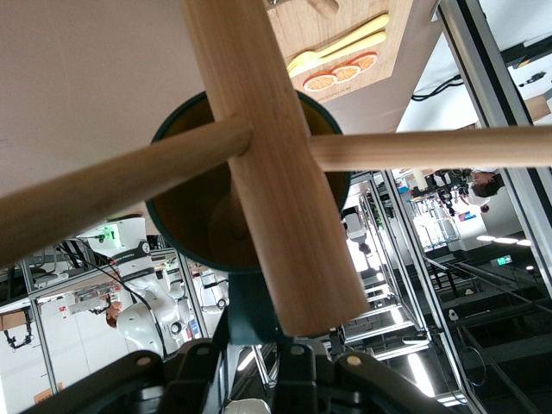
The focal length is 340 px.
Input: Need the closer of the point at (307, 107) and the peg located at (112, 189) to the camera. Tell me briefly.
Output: Should be the peg located at (112, 189).
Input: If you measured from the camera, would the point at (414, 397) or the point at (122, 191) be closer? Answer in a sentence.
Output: That's the point at (122, 191).
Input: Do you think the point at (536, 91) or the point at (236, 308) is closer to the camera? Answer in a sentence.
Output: The point at (236, 308) is nearer.
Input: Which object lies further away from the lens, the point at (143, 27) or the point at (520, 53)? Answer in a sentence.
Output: That would be the point at (520, 53).
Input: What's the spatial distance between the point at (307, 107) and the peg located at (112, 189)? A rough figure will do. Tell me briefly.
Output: 10 centimetres or so.
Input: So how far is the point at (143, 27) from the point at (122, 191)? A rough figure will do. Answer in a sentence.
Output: It comes to 37 centimetres.
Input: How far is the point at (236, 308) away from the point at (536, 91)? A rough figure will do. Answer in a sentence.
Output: It comes to 165 centimetres.
